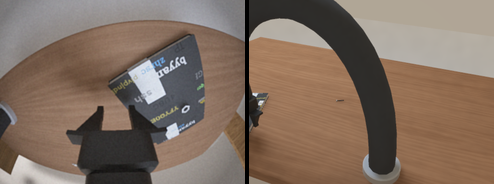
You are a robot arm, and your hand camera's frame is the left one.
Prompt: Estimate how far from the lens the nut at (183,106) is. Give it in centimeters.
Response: 15.1 centimeters

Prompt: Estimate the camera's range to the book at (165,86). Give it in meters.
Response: 0.135 meters

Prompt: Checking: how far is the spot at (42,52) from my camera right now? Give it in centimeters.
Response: 10.6 centimeters

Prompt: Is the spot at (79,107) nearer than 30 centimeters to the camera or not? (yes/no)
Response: yes

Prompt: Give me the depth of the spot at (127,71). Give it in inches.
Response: 5.2 inches

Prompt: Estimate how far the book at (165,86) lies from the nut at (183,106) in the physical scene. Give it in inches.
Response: 2.3 inches

